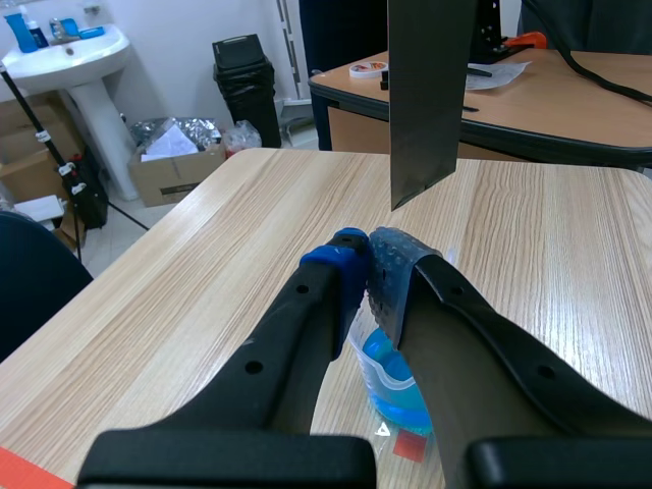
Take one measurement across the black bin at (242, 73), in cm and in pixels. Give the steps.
Actual size ≈ 27.7 cm
Edges: (222, 95), (273, 90)
Size in the image = √((273 - 222)² + (95 - 90)²) = 51 px
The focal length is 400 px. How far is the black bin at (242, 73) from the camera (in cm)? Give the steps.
Depth = focal length × actual size / size in the image = 400 × 27.7 / 51 = 217.3 cm
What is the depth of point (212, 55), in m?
2.185
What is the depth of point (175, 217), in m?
0.554
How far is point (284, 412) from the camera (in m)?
0.065
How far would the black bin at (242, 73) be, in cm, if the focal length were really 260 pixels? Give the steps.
Depth = focal length × actual size / size in the image = 260 × 27.7 / 51 = 141.2 cm
